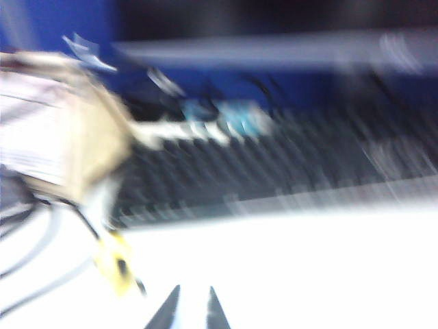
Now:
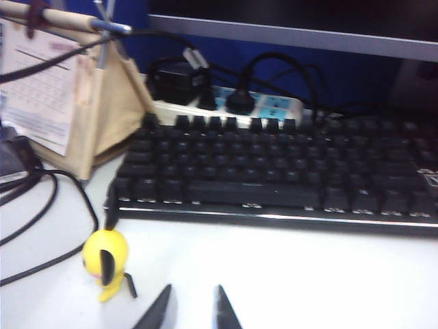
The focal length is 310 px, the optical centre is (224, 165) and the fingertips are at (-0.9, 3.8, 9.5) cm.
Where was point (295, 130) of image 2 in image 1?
[260, 133]
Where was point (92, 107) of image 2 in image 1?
[77, 137]
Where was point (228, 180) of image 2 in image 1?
[214, 188]
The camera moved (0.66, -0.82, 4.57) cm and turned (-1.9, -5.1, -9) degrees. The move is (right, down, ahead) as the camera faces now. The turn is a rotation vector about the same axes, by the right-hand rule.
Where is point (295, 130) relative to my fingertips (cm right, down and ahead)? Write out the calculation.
In image 1: (260, 133)
Lens distortion: small
Without the rotation = (260, 133) rotated by (1.9, 5.1, 9) degrees = (294, 130)
Disparity in x = 294 − 295 = -1 px, too small to triangulate
Depth ≈ 33.8 cm
Right of the camera = (x − centre x) × depth / focal length = (295 − 224) × 33.8 / 310 = 7.7 cm
Down from the camera = (y − centre y) × depth / focal length = (130 − 165) × 33.8 / 310 = -3.8 cm
Offset = (right, down, depth) − fingertips = (7.7, -3.8, 33.8) − (-0.9, 3.8, 9.5) = (8.6, -7.6, 24.3) cm
Between the fingers? no
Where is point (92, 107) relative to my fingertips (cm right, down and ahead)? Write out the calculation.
In image 1: (77, 137)
Lens distortion: small
Without the rotation = (77, 137) rotated by (1.9, 5.1, 9) degrees = (116, 108)
Disparity in x = 116 − 92 = 24 px
Pixels from centre = 116 − 224 = -108 px
Depth = (focal length × move right − pixels from centre × move ahead) / disparity = (310 × 0.66 − (-108) × 4.57) / 24 = (204.6 − (-493.56)) / 24 = 698.16 / 24 = 29.1 cm
Right of the camera = (x − centre x) × depth / focal length = (92 − 224) × 29.1 / 310 = -12.4 cm
Down from the camera = (y − centre y) × depth / focal length = (107 − 165) × 29.1 / 310 = -5.4 cm
Offset = (right, down, depth) − fingertips = (-12.4, -5.4, 29.1) − (-0.9, 3.8, 9.5) = (-11.5, -9.2, 19.6) cm
Between the fingers? no
